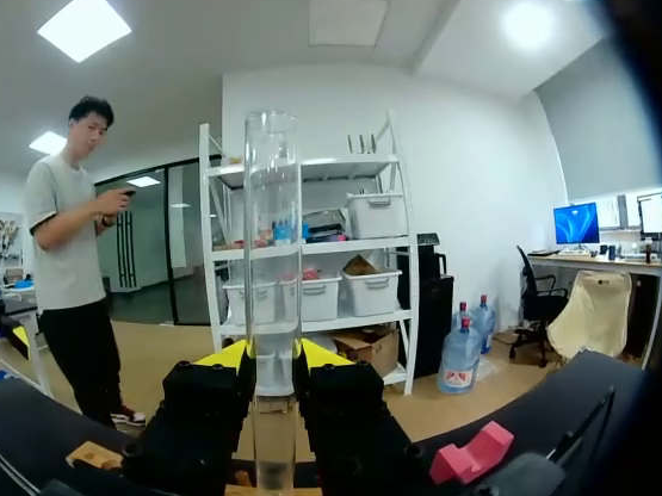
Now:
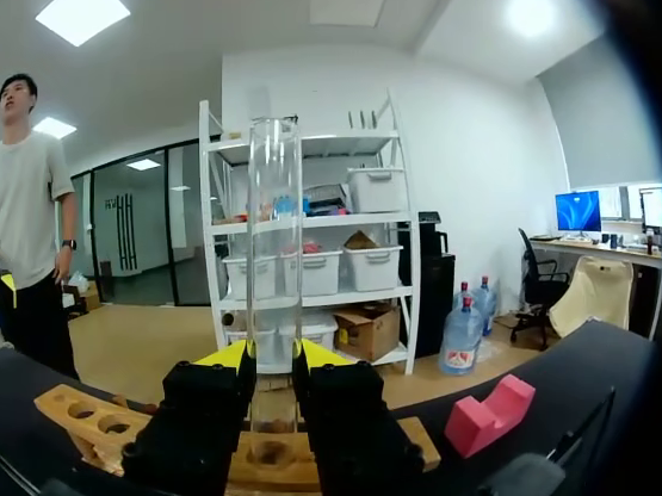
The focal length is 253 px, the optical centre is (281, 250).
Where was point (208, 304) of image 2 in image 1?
[207, 324]
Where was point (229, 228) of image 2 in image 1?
[229, 254]
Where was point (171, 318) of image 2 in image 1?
[170, 337]
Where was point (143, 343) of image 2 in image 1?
[143, 362]
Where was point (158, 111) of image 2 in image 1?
[158, 129]
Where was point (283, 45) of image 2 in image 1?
[283, 66]
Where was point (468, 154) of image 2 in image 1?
[466, 174]
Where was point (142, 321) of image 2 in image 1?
[141, 339]
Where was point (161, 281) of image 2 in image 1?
[160, 299]
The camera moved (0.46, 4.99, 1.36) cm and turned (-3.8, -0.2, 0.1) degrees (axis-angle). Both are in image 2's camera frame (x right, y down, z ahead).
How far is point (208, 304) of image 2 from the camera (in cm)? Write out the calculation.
Same point in image 1: (207, 324)
Lens distortion: small
Without the rotation = (207, 324) rotated by (3.8, 0.2, -0.1) degrees = (209, 306)
Parallax in y = 306 - 304 = 2 px, too small to triangulate
Depth by eye ≈ 326.8 cm
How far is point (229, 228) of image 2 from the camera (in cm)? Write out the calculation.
Same point in image 1: (229, 254)
Lens distortion: small
Without the rotation = (229, 254) rotated by (3.8, 0.2, -0.1) degrees = (230, 237)
Parallax in y = 237 - 228 = 9 px, too small to triangulate
Depth by eye ≈ 131.2 cm
